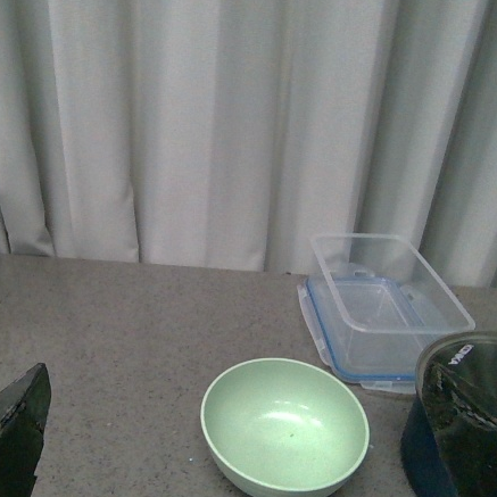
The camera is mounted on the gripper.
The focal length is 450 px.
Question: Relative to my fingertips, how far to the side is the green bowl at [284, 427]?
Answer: right 8 cm

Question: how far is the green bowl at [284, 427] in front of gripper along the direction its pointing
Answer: roughly 22 cm

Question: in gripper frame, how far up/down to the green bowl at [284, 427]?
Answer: down 26 cm

